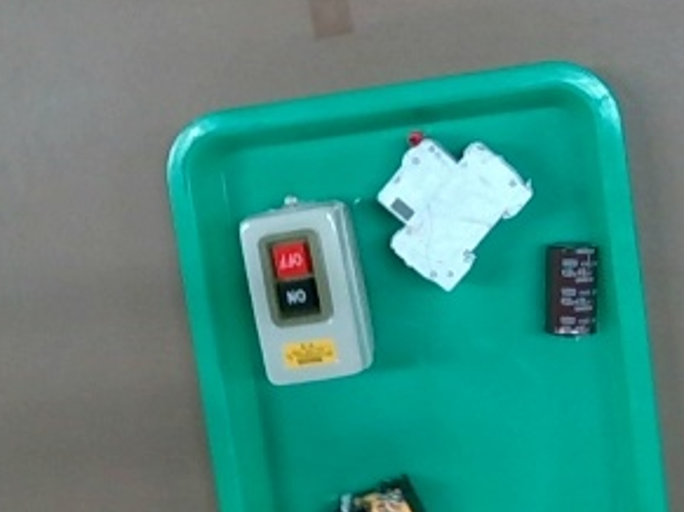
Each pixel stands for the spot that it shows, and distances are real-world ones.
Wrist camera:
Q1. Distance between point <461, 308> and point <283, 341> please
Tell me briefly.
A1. Estimated: 4.4 inches.

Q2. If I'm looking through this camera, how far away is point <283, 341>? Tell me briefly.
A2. Somewhere near 20.4 inches.

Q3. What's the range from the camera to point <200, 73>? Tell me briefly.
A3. I'd estimate 22.1 inches.

